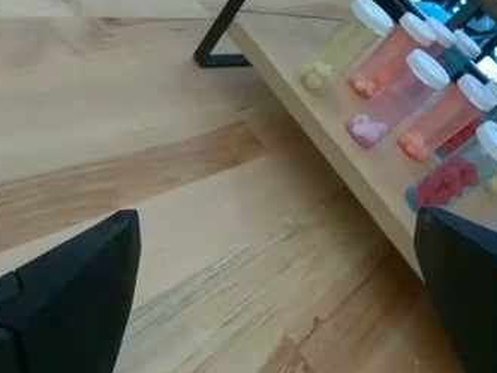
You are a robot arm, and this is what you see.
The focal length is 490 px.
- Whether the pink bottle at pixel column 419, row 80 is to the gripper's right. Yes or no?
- yes
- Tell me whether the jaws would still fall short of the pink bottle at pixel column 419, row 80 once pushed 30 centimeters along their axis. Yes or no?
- no
